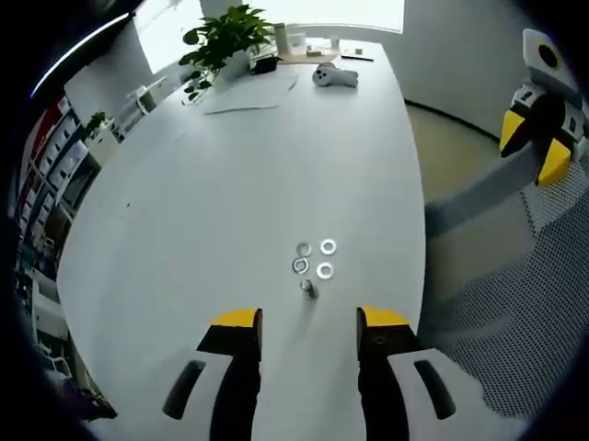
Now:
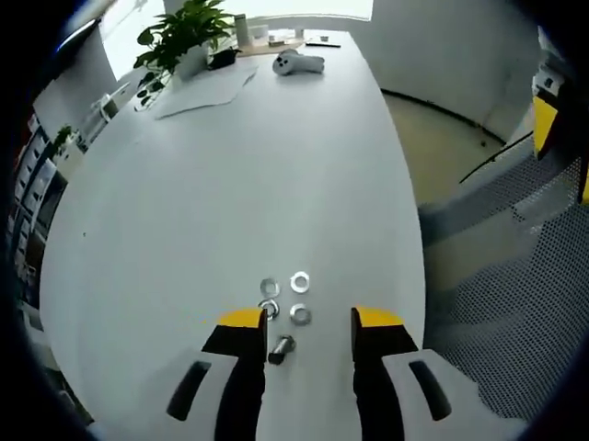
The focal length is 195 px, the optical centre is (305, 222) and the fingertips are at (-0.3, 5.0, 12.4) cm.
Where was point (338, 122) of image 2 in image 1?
[367, 132]
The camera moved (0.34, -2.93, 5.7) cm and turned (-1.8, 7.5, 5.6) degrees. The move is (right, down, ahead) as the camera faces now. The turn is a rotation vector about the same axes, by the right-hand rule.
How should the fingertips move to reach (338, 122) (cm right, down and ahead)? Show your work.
Same point in image 1: (367, 132)
Lens distortion: too large to triangulate
Depth by eye ≈ 27.7 cm
Right of the camera ≈ 5.1 cm
Down from the camera ≈ -15.9 cm
Offset = (right, down, depth) - fingertips = (5.1, -15.9, 27.7) - (-0.3, 5.0, 12.4) = (5.4, -20.9, 15.3) cm
Would closing now pinch that exact spot? no
